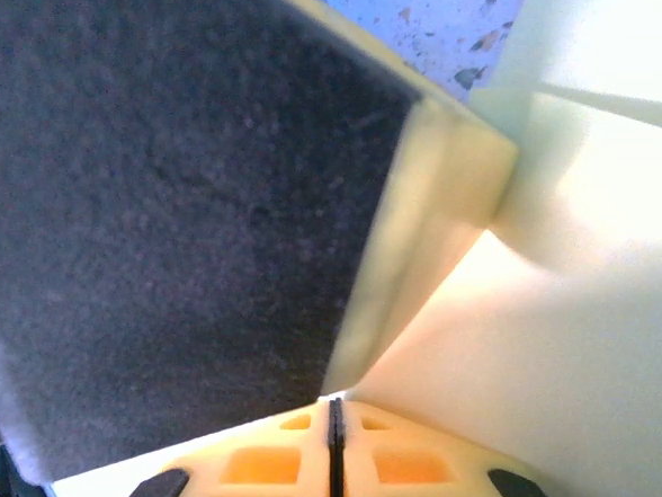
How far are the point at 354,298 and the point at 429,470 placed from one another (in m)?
0.044

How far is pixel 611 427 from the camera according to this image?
6.0 cm

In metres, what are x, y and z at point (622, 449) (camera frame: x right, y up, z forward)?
(0.040, -0.028, 0.059)

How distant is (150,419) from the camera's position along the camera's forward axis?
4.4cm

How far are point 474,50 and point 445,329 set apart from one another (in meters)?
0.046

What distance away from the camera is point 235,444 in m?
0.070

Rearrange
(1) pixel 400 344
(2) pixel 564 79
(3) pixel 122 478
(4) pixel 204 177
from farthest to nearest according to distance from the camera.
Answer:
(3) pixel 122 478 > (1) pixel 400 344 > (2) pixel 564 79 > (4) pixel 204 177

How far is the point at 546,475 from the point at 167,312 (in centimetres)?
6.3

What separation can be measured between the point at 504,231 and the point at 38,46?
62mm

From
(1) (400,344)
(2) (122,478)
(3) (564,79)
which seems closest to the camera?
(3) (564,79)

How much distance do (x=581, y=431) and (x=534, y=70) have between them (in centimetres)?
5.2

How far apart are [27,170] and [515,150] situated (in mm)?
58

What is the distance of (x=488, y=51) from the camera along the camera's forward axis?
6.8 centimetres

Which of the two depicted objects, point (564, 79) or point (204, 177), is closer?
point (204, 177)

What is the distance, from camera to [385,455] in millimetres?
69

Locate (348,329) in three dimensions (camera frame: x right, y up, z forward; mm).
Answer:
(2, -8, 43)

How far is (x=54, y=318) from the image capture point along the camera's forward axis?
1.32 inches

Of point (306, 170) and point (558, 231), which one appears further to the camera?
point (558, 231)

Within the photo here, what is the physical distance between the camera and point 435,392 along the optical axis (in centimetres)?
7.9

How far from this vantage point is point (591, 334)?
61mm

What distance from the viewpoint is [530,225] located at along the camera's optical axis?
0.065 meters

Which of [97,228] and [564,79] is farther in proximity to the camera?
[564,79]

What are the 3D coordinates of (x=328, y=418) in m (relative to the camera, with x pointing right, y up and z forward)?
(-0.001, -0.031, 0.079)
